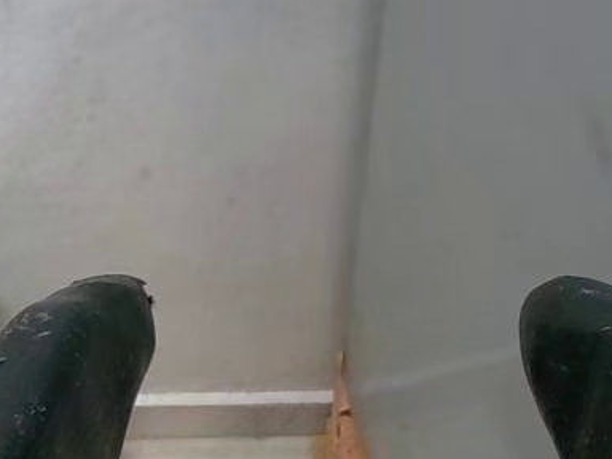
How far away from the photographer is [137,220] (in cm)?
71.0

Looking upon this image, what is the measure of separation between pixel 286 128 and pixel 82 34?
0.207 m

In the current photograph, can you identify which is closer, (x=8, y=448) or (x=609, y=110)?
(x=8, y=448)

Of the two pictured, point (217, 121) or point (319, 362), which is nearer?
point (217, 121)

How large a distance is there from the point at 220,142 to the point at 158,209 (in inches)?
4.20

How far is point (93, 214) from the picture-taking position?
2.298 ft

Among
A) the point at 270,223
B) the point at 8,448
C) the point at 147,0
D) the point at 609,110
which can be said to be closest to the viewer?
the point at 8,448

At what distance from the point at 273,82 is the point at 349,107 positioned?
0.259 feet

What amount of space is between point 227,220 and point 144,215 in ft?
0.295

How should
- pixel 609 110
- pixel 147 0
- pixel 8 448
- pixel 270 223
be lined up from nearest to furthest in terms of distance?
1. pixel 8 448
2. pixel 609 110
3. pixel 147 0
4. pixel 270 223

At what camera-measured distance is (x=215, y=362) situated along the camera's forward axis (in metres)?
0.849

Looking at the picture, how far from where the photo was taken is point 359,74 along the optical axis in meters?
0.629

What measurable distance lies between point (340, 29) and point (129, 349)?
55.2 cm

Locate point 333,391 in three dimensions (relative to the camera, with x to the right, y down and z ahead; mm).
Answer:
(38, 223, 877)

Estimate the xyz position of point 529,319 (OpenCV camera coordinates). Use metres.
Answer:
(0.034, 0.014, 0.099)

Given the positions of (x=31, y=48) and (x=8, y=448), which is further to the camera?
(x=31, y=48)

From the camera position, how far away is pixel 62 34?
591 mm

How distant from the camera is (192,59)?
0.612 m

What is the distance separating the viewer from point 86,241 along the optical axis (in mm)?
720

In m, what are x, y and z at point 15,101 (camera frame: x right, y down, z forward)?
(-0.277, -0.121, 0.622)

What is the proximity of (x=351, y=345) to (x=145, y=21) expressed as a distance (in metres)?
0.405

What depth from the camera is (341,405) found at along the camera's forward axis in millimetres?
788

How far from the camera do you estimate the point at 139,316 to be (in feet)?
0.316
